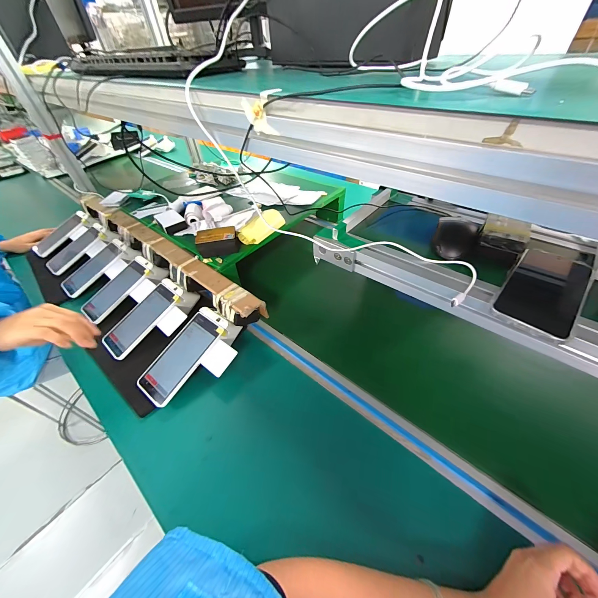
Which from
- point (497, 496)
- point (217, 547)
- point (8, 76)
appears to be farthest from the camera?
point (8, 76)

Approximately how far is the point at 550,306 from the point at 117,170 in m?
2.053

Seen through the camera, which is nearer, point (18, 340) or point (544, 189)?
point (544, 189)

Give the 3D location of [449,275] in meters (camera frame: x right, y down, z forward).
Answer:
(0.211, -0.033, 0.364)

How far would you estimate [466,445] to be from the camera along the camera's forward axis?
0.622 m

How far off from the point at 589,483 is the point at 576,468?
2.5 cm

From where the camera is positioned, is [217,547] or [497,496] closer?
[217,547]

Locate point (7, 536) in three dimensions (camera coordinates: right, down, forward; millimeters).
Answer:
(-1125, 917, 1003)

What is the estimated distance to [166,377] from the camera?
470 millimetres

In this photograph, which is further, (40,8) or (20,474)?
(20,474)

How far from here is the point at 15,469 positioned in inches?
41.45

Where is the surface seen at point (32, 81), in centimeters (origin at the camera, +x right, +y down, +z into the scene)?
(-71.2, -58.1, 69.5)

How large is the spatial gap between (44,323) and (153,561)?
0.340m

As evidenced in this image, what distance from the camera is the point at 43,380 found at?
0.828m

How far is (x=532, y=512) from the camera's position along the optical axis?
337 millimetres

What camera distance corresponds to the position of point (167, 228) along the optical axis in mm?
662

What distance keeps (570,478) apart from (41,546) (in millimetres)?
1493

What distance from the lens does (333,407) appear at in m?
0.463

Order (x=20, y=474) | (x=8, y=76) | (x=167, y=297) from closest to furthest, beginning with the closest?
1. (x=167, y=297)
2. (x=8, y=76)
3. (x=20, y=474)

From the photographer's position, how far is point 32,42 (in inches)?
32.13

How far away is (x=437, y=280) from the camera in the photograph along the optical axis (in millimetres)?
371

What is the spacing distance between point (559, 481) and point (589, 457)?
0.067 metres

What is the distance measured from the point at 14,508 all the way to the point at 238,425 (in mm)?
1342
